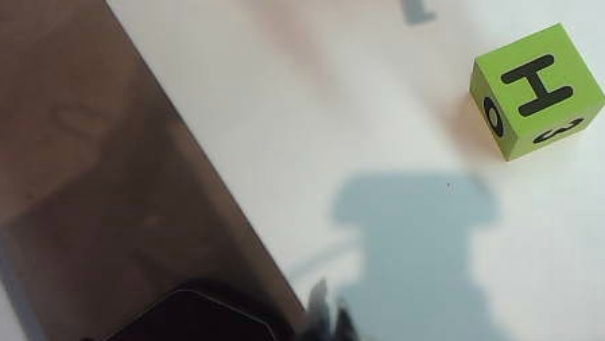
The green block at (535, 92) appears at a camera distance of 321 millimeters.
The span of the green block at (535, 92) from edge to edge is 62 millimeters.
